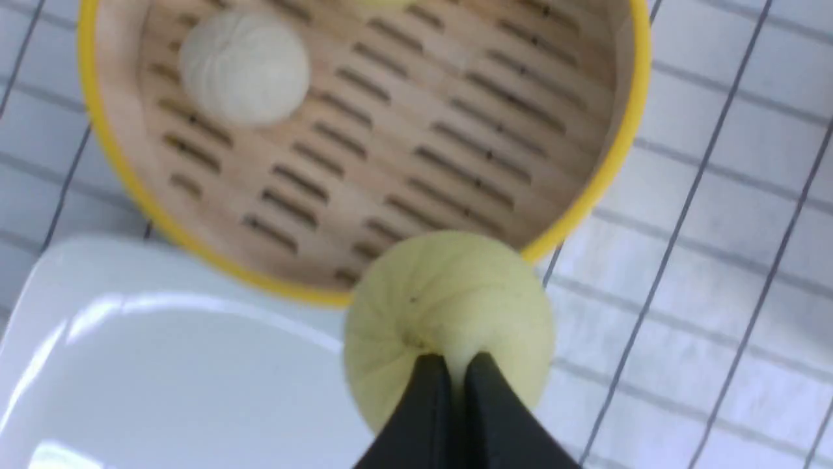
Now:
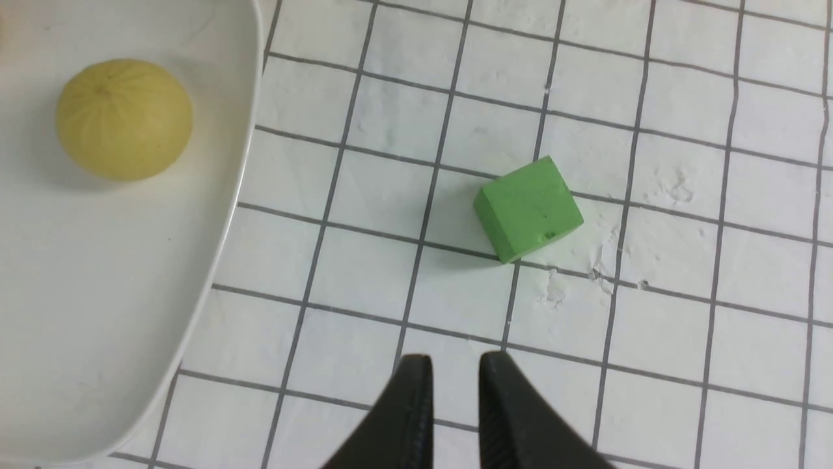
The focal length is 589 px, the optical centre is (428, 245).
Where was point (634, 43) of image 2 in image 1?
out of view
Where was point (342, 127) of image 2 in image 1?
out of view
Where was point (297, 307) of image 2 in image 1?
out of view
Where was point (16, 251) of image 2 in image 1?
out of view
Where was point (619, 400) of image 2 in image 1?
out of view
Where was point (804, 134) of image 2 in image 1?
out of view
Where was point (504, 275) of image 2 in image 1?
out of view
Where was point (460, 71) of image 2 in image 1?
out of view
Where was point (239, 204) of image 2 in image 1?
out of view
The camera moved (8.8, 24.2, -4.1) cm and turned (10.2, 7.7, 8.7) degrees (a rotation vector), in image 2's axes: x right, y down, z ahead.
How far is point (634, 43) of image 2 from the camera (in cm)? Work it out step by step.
Same point in image 1: out of view, so can't triangulate
Depth by eye ≈ 31.4 cm
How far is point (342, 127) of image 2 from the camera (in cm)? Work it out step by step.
Same point in image 1: out of view, so can't triangulate
Depth by eye ≈ 29.7 cm
